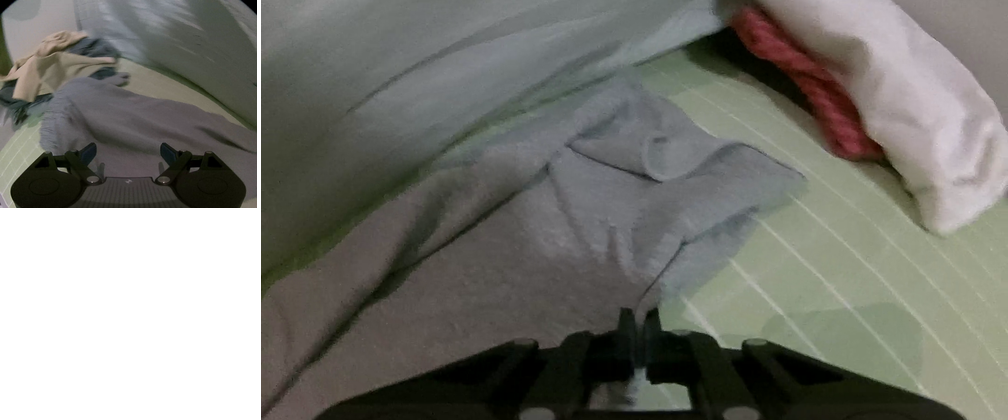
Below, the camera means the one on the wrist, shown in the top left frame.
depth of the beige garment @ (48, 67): 20.8 cm
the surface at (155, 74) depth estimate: 38.8 cm
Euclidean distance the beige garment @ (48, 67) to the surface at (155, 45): 31.8 cm
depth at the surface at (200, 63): 27.1 cm
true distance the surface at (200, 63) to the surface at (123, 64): 27.5 cm
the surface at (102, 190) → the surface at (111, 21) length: 50.4 cm
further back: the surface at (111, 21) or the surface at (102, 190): The surface at (111, 21)
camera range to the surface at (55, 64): 22.0 cm
